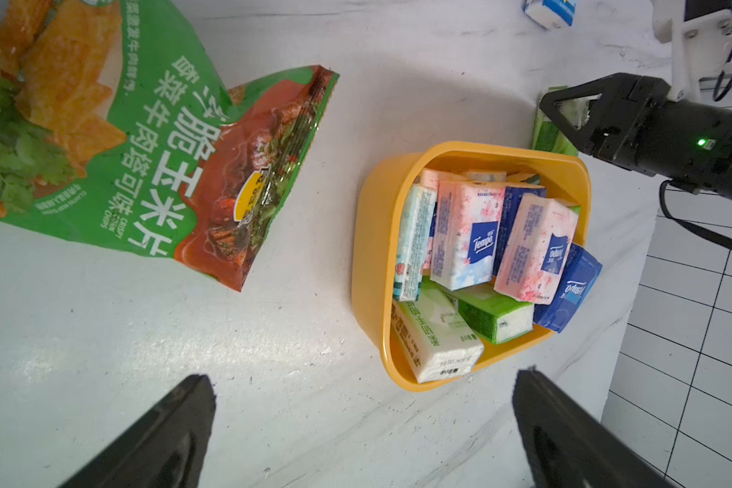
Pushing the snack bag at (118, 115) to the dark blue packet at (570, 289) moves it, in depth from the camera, farther
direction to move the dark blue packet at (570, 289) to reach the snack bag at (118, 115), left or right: left
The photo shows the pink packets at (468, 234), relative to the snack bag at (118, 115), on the right.
